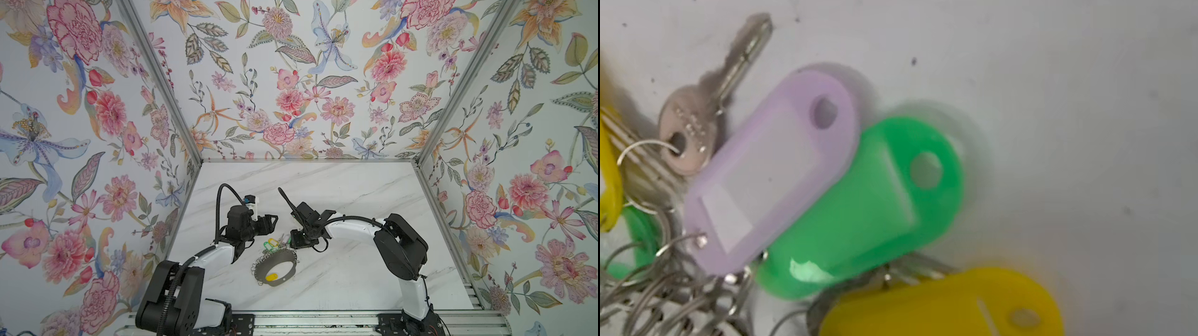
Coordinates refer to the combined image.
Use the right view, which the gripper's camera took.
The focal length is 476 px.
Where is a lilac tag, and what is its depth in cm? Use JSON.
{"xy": [771, 168], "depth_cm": 9.6}
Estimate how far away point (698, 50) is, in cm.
10.4
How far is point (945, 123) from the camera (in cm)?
8.6
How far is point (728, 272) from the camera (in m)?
0.103
